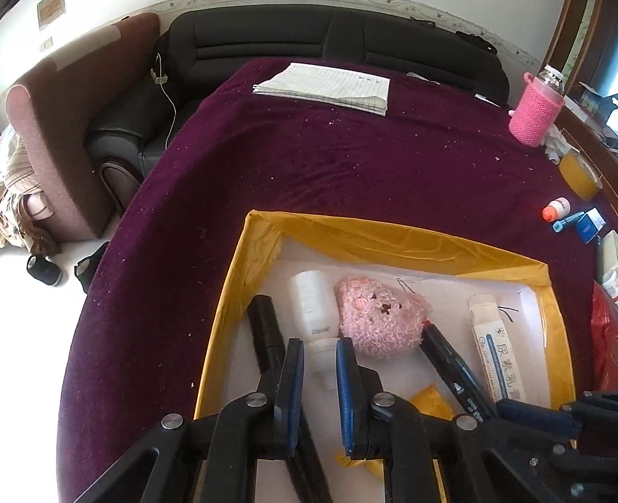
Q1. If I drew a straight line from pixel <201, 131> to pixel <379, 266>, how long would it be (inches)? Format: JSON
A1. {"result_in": 9.0}

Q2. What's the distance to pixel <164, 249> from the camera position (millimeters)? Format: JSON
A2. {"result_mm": 169}

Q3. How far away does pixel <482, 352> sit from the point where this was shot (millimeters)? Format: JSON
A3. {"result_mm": 138}

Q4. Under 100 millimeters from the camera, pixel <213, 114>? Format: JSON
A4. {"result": false}

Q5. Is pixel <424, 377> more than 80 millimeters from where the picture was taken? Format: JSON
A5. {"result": true}

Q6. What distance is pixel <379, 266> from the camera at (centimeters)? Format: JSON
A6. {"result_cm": 17.0}

